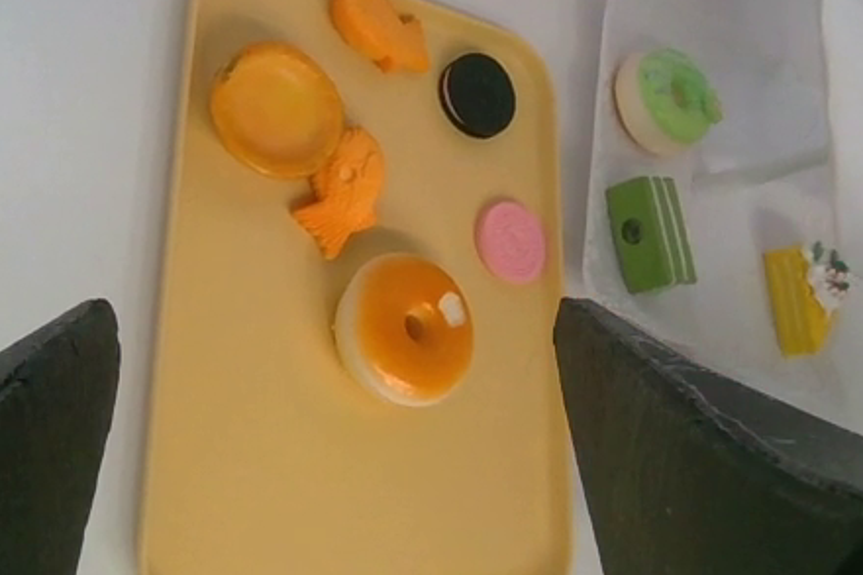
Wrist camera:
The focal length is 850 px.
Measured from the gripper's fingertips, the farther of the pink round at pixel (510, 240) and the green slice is the green slice.
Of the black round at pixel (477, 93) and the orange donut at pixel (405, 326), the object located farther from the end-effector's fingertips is the black round.
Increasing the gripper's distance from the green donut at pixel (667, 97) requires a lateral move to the left.
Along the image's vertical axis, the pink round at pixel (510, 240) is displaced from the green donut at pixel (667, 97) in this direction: down.
